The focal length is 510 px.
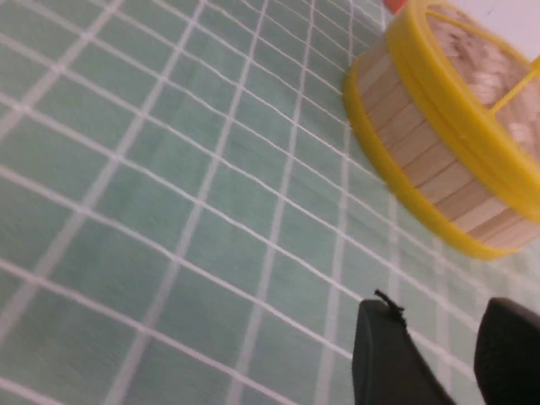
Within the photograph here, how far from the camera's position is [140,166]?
0.241 metres

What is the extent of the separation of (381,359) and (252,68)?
0.983 feet

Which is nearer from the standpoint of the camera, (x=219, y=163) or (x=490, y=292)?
(x=219, y=163)

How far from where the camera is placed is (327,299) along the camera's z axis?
272 mm

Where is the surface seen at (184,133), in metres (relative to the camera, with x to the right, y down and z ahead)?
(-0.047, -0.038, 0.276)

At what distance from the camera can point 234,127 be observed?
30.9 cm

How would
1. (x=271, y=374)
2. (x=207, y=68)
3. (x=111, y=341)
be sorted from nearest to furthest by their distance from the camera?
(x=111, y=341)
(x=271, y=374)
(x=207, y=68)

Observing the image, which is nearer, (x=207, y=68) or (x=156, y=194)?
(x=156, y=194)

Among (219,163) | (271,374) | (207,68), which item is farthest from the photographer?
(207,68)

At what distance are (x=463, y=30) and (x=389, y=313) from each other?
36.2 centimetres

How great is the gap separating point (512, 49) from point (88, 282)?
39.0 cm

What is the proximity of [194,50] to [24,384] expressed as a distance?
0.786 ft

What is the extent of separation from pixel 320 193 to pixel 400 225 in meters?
0.077

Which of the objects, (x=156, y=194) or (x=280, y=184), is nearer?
(x=156, y=194)

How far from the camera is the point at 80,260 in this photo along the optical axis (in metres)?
0.191

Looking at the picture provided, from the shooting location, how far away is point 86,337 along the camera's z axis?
17.6 centimetres

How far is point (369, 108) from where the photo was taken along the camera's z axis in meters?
0.401

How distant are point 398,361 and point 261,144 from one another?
0.772ft

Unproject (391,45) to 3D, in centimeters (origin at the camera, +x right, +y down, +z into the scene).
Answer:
(9.3, -12.1, 40.2)

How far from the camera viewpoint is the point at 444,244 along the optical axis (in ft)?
1.288

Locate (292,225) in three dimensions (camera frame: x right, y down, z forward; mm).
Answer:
(13, 13, 288)

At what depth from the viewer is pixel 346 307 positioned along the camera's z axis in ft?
0.915

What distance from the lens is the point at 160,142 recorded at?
10.24 inches
